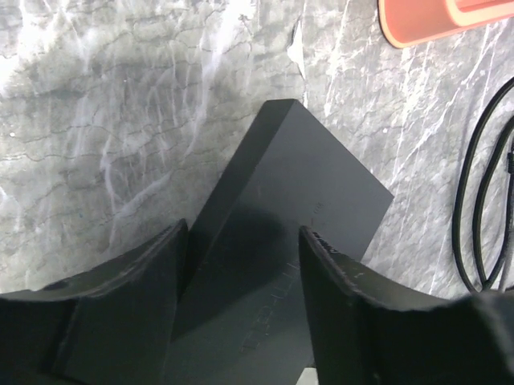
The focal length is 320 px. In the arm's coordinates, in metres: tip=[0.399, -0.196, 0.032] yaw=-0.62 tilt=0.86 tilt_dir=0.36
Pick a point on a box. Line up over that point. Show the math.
Box: pixel (273, 208)
Going straight down, the gripper lands at: (243, 231)
Offset right in the image ≈ 0.013 m
Offset up in the image ≈ 0.012 m
Image right, in the arm's axes = (cos(yaw), sin(yaw)) = (cos(-0.62), sin(-0.62)) = (0.814, -0.581)
Image up, in the arm's axes = (-sin(yaw), cos(yaw)) = (0.581, 0.814)
Move = offset right · image right + offset up · image up = 0.013 · (0.814, -0.581) + 0.012 · (0.581, 0.814) = (0.018, 0.002) m
Target = tip + move = (0.399, -0.196) + (0.018, 0.002) = (0.417, -0.194) m
Distance to move = √(0.018² + 0.002²) = 0.018 m
Lined up already (within 0.02 m)? 0.018 < 0.02, so yes
